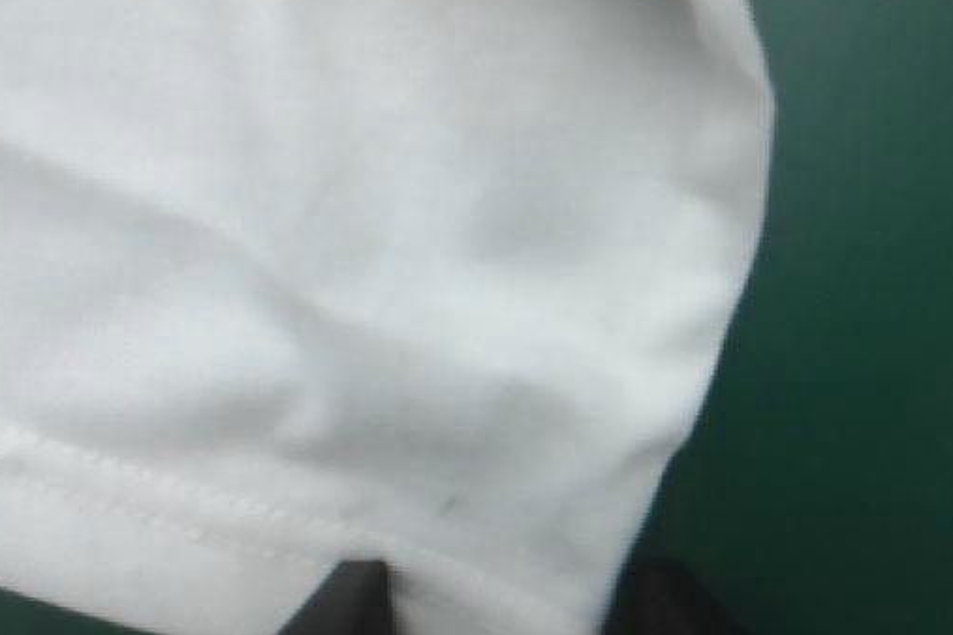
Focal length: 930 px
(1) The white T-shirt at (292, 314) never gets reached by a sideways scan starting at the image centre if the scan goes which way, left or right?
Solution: Right
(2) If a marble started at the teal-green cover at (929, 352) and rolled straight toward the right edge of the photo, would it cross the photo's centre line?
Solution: No
